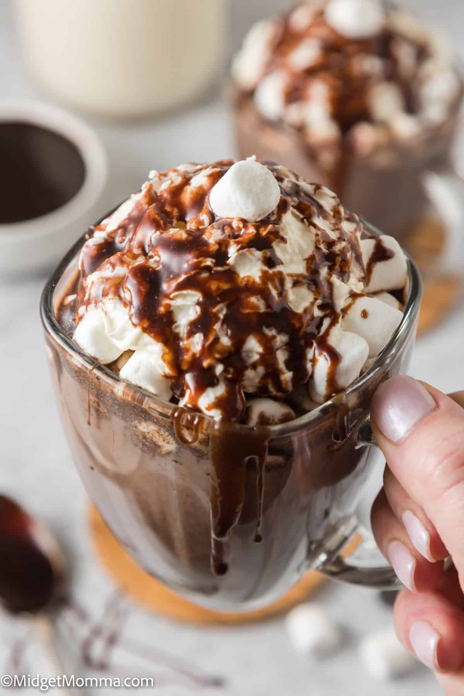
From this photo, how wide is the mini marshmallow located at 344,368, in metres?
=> 0.011 metres.
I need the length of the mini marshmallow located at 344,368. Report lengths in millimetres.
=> 18 millimetres.
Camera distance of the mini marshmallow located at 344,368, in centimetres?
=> 26.8 centimetres.
